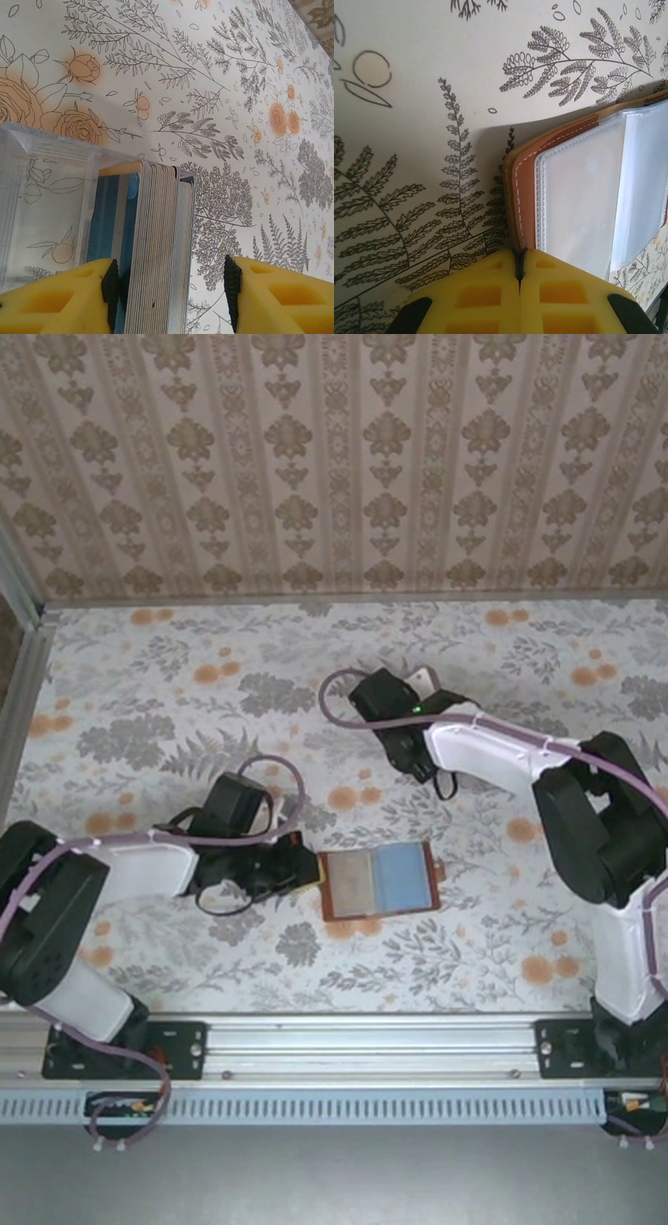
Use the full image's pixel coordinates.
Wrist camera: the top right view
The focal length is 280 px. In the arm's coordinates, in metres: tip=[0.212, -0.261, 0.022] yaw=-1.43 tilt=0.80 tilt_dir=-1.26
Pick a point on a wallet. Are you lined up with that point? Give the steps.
Wallet: pixel (591, 189)
Going straight down, the gripper lands at: (500, 251)
Error right in the image ≈ 0.041 m
Error up in the image ≈ 0.013 m
Image right, in the arm's axes = (cos(yaw), sin(yaw)) = (cos(-1.43), sin(-1.43)) = (0.140, -0.990)
Image up, in the arm's axes = (-sin(yaw), cos(yaw)) = (0.990, 0.140)
Move = error right * image right + error up * image up = 0.041 * (0.140, -0.990) + 0.013 * (0.990, 0.140) = (0.019, -0.039) m
New position = tip + move = (0.212, -0.261) + (0.019, -0.039) = (0.231, -0.300) m
Distance to move = sqrt(0.019^2 + (-0.039)^2) = 0.043 m
Lined up (within 0.02 m)? 0.043 >= 0.02, so no
